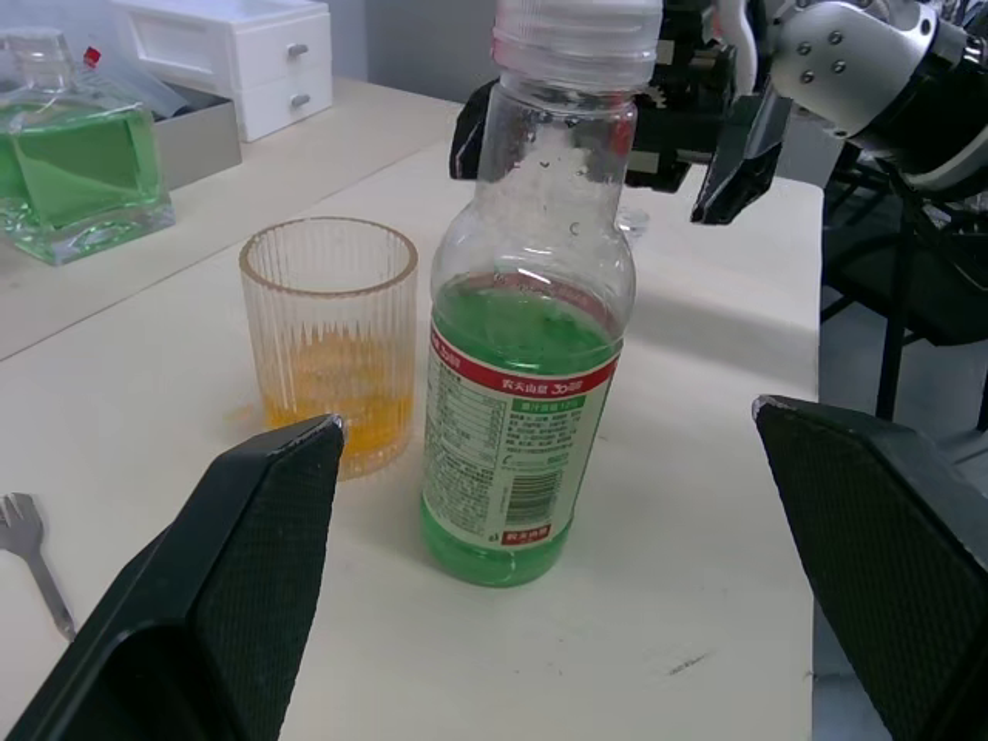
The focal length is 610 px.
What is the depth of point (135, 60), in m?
0.571
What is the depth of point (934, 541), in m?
0.062
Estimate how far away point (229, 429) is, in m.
0.298
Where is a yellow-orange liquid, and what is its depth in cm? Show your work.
Position in the image: (358, 378)
Opposite edges: (264, 406), (412, 406)
Span in pixels = 412 − 264 = 148 px
True span ≈ 6.5 cm
Distance from the camera = focal length × true span ÷ span in pixels = 610 × 6.5 ÷ 148 = 26.8 cm
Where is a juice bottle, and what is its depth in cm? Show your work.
Position in the image: (533, 269)
Opposite edges: (433, 279), (631, 298)
Span in pixels = √((631 − 433)² + (298 − 279)²) = 199 px
True span ≈ 6.1 cm
Distance from the camera = focal length × true span ÷ span in pixels = 610 × 6.1 ÷ 199 = 18.7 cm
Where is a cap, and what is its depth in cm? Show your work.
Position in the image: (595, 45)
Opposite edges: (493, 44), (656, 44)
Span in pixels = 656 − 493 = 163 px
True span ≈ 4.0 cm
Distance from the camera = focal length × true span ÷ span in pixels = 610 × 4.0 ÷ 163 = 15.0 cm
